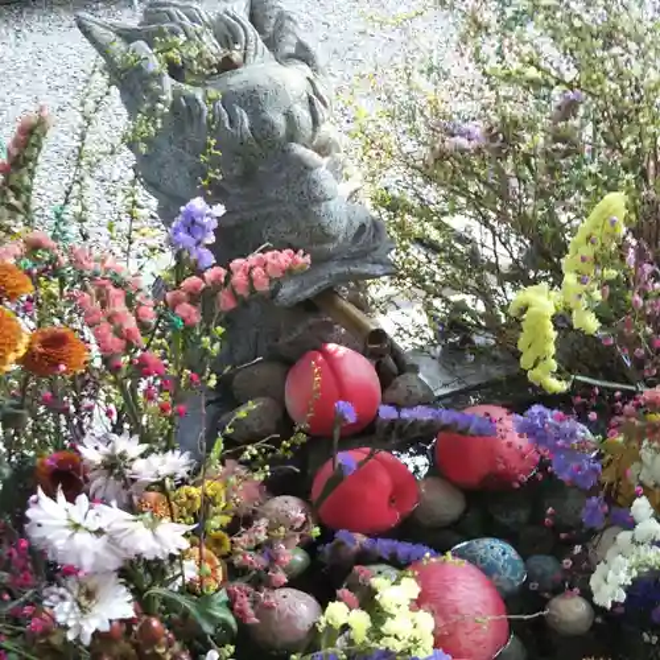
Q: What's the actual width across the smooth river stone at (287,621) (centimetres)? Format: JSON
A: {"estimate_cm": 5.0}
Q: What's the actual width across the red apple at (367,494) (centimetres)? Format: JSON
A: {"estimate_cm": 8.1}
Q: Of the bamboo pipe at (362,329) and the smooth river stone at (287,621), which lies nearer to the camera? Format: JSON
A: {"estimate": "smooth river stone"}
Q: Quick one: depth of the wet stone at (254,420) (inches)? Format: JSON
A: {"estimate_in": 49.7}
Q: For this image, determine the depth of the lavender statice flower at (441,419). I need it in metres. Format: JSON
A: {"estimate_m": 1.212}
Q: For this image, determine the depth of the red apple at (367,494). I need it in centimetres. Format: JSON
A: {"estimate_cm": 118.7}
